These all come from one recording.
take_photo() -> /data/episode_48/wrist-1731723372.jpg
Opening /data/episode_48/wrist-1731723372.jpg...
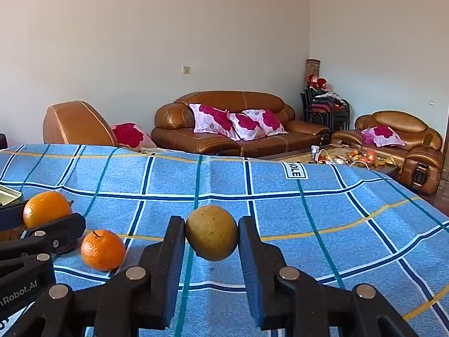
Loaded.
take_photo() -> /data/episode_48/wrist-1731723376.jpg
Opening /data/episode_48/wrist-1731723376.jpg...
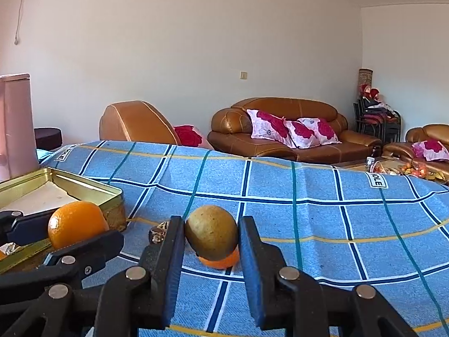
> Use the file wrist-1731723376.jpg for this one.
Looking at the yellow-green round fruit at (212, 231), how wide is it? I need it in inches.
about 0.9 inches
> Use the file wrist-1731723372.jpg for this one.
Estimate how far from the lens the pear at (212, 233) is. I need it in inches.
about 4.3 inches
